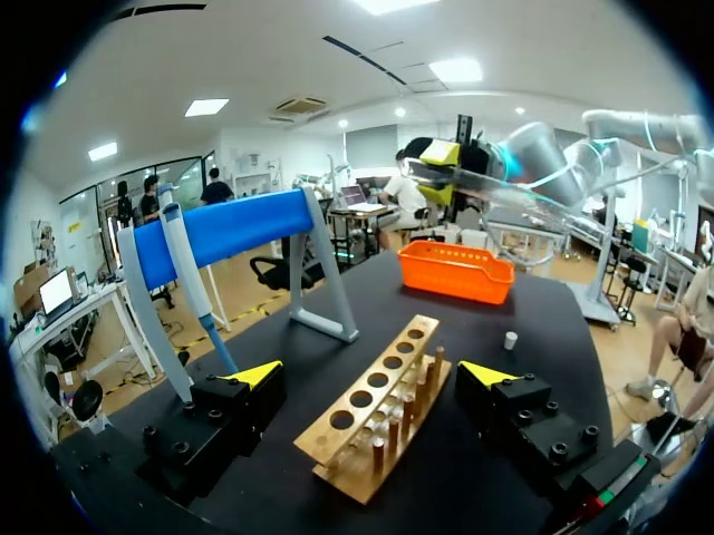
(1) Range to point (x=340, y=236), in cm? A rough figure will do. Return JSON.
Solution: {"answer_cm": 267}
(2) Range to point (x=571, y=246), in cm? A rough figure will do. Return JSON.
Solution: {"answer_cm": 302}
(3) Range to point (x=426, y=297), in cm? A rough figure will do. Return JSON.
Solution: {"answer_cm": 56}
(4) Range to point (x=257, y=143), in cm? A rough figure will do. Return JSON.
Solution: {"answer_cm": 393}
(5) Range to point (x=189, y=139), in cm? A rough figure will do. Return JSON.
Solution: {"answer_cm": 320}
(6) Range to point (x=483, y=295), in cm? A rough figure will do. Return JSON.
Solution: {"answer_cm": 51}
